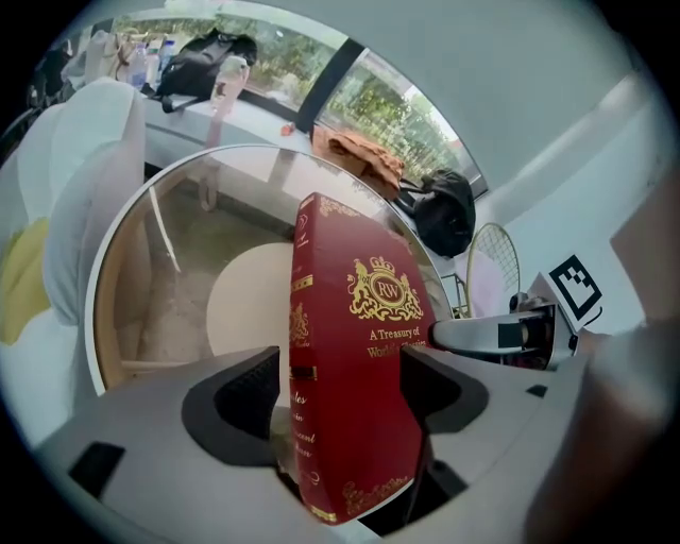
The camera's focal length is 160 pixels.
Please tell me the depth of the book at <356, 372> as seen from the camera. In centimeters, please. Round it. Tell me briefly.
The book at <356, 372> lies at roughly 10 cm from the camera.

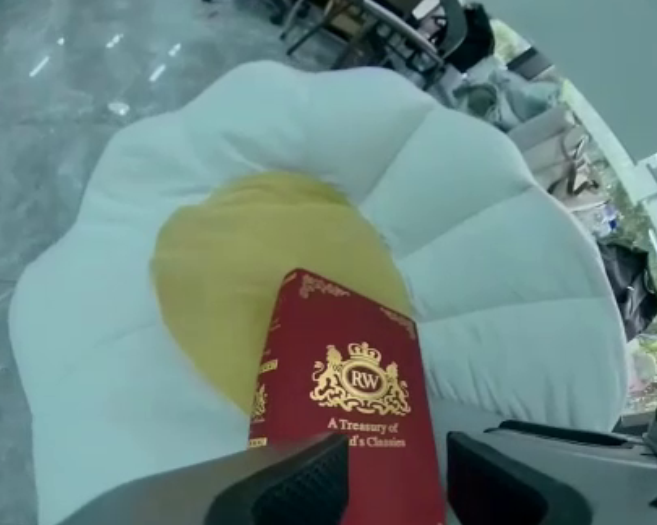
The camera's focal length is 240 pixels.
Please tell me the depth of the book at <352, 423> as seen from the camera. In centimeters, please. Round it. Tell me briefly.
The book at <352, 423> lies at roughly 17 cm from the camera.

